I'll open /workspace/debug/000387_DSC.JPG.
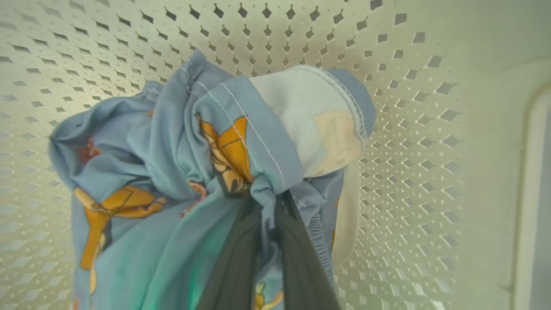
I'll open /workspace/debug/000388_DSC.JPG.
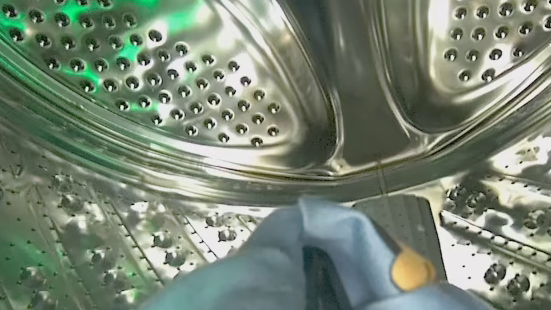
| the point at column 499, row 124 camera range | 32 centimetres |
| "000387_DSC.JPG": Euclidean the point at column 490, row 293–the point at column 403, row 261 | 10 centimetres |
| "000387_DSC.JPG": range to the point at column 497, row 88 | 17 centimetres |
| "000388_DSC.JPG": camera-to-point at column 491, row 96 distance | 32 centimetres |
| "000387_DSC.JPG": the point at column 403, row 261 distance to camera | 20 centimetres |
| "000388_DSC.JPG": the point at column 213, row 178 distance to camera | 37 centimetres |
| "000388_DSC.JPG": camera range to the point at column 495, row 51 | 31 centimetres |
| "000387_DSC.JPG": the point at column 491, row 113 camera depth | 18 centimetres |
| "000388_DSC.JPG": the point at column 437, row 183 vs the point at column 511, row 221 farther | The point at column 437, row 183 |
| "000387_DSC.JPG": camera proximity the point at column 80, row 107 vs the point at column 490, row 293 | The point at column 80, row 107 |
